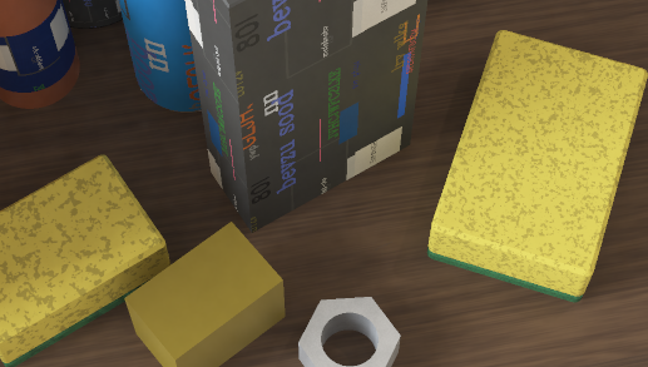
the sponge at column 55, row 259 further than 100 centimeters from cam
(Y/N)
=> N.
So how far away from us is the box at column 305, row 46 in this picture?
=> 51.8 centimeters.
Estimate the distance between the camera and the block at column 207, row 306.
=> 56.5 centimeters.
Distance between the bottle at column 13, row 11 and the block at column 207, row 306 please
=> 15.7 centimeters.
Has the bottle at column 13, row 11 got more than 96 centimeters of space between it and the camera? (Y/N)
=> N.
